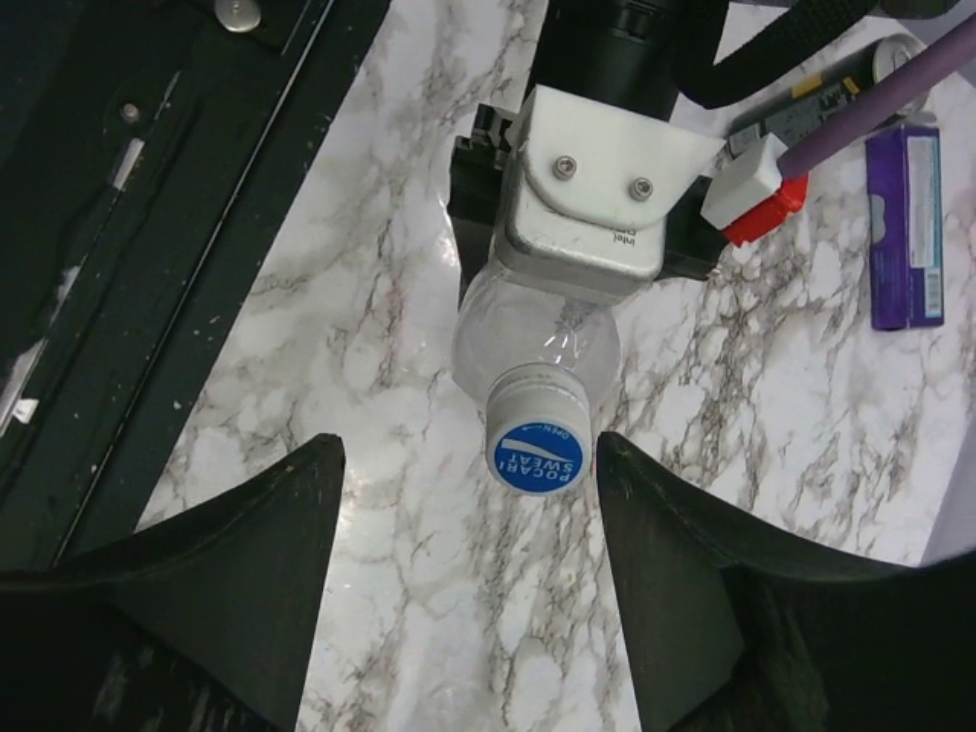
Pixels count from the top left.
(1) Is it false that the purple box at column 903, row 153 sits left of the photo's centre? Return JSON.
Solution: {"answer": "yes"}
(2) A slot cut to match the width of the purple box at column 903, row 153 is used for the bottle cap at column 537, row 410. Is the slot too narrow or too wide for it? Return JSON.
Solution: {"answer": "too wide"}
